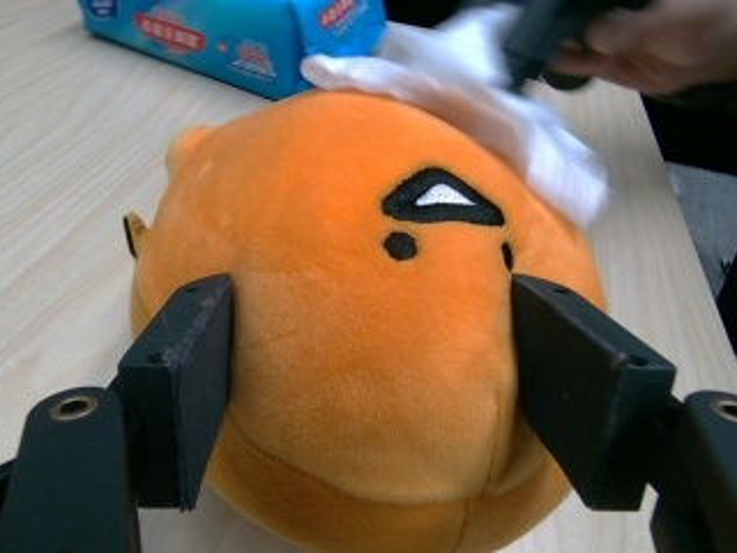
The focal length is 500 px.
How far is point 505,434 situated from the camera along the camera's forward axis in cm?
8.5

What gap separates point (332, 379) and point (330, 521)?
23 mm

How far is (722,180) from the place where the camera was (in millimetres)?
1722

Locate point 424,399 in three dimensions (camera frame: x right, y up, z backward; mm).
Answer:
(9, -20, -81)

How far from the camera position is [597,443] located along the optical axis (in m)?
0.07

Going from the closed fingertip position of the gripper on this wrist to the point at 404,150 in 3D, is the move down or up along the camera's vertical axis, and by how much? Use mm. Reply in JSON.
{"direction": "up", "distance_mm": 32}

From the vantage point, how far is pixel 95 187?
23.8 cm

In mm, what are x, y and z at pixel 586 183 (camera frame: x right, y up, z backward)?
(49, 21, -118)

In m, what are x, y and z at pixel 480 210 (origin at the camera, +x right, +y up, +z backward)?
(0.021, 0.013, -0.098)

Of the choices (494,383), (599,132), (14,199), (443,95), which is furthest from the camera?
(599,132)

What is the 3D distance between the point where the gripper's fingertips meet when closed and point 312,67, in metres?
0.06

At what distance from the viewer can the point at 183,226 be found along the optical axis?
0.10 metres

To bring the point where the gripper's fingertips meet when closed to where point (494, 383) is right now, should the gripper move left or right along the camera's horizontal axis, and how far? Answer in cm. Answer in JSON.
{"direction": "right", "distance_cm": 2.1}

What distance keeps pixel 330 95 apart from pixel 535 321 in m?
0.06

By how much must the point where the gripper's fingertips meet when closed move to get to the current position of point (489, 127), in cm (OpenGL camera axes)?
(3.0, 4.4, -1.3)

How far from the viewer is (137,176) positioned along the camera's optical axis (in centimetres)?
24.9

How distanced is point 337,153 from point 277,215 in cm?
1.7

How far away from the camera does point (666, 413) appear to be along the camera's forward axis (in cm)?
7.1

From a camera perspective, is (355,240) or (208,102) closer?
(355,240)

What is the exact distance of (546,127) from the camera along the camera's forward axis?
131 millimetres

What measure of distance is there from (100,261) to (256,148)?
0.449 ft

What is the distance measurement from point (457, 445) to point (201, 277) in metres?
0.05

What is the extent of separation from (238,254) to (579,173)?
80 mm

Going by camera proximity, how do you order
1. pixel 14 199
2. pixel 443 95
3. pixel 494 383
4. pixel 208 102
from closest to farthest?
pixel 494 383, pixel 443 95, pixel 14 199, pixel 208 102

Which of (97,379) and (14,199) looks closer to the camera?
(97,379)

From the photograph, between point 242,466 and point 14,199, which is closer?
point 242,466

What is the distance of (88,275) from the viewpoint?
19.8 centimetres
